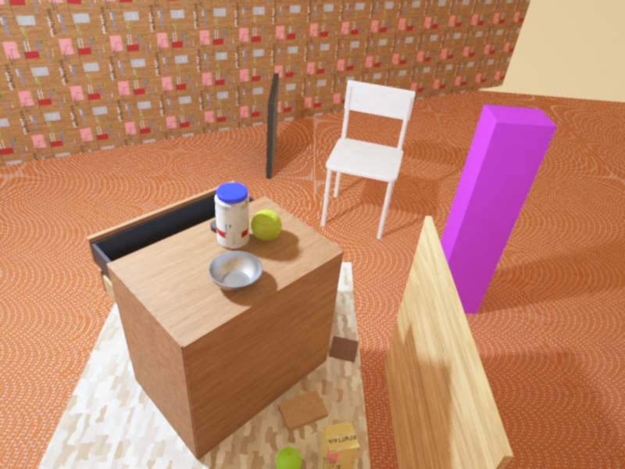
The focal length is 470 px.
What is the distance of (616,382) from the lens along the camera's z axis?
7.530ft

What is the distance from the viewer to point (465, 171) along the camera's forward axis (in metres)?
2.203

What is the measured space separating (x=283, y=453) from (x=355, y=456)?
179 millimetres

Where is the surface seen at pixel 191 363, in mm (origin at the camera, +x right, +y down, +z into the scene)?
(-250, 268, 967)

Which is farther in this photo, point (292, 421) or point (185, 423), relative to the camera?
point (292, 421)

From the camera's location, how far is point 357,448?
3.727 feet

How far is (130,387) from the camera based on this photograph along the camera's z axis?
1.340m

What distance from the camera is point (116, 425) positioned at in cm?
124.7

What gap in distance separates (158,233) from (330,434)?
704mm

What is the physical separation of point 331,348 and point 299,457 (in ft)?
1.303

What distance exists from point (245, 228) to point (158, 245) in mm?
220

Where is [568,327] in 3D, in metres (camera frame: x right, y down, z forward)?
(1.403, 0.512, 2.563)

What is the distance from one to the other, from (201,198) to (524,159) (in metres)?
1.402

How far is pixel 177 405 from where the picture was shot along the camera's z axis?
1118mm

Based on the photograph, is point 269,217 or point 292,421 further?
point 292,421

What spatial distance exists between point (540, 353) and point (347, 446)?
5.488ft

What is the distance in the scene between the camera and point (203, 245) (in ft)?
3.844

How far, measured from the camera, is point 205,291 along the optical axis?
1044 mm

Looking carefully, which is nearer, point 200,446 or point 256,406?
point 200,446

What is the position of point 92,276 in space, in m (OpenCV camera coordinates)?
(-1.212, 0.230, 2.575)

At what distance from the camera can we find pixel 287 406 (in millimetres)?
1311
